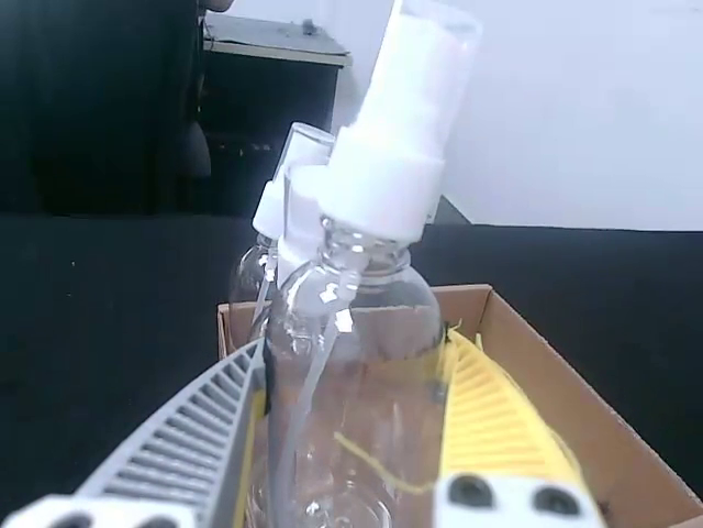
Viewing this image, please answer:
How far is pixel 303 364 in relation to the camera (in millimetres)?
113

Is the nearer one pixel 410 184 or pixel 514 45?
pixel 410 184

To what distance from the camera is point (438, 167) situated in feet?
0.334

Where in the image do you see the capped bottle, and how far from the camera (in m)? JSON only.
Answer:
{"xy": [352, 352], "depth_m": 0.109}

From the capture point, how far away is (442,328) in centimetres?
12.2

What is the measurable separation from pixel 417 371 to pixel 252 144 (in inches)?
66.55

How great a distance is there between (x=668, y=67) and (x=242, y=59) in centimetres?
120.1

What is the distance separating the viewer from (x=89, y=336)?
302 mm

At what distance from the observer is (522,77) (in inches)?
42.54

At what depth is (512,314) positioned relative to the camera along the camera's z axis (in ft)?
0.916

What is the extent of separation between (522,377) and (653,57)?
73.9 cm

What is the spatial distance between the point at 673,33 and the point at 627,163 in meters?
0.198

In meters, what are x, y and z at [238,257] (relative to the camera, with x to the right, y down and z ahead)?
(-0.080, 0.000, 0.400)

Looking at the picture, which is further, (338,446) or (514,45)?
(514,45)

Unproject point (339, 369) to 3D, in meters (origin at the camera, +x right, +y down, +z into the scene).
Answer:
(0.000, 0.024, 0.110)

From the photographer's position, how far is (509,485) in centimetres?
7.7

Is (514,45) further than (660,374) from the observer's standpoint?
Yes

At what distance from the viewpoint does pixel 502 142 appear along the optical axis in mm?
1147

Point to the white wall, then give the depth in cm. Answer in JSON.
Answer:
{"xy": [593, 110], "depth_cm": 89.3}
